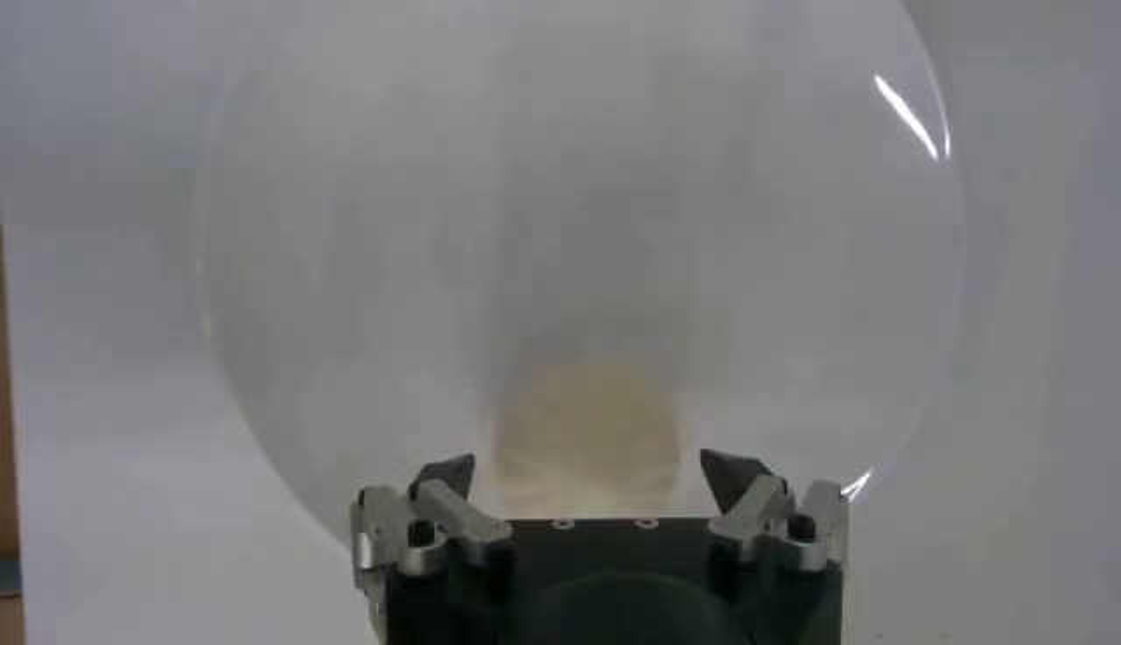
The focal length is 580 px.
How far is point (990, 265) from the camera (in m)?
0.29
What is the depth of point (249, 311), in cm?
21.4
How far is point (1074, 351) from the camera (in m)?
0.31
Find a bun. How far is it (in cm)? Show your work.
Pixel: (587, 439)
Endpoints: (494, 442), (677, 434)
Span in pixels = √((677 - 494)² + (442 - 434)²) = 183 px
True span ≈ 8.4 cm
Distance = focal length × true span / span in pixels = 580 × 8.4 / 183 = 26.6 cm
